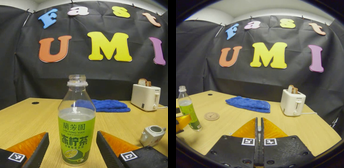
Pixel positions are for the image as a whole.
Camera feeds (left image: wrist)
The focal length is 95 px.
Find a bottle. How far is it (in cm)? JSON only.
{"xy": [76, 121], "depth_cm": 12.7}
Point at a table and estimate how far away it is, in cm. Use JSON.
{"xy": [12, 126], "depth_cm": 32.0}
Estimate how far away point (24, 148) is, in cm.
9.0
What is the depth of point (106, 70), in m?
0.69
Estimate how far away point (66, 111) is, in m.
0.13
